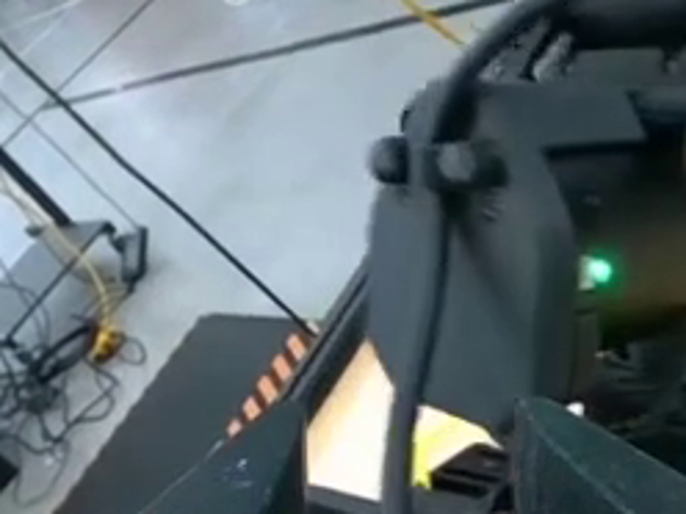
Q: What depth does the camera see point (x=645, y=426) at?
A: I'd estimate 0.219m.
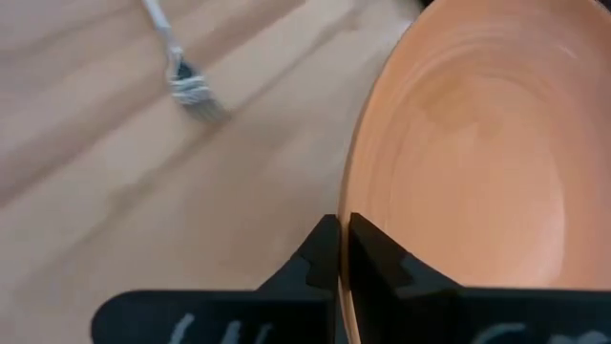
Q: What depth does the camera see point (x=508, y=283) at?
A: I'd estimate 0.159m.
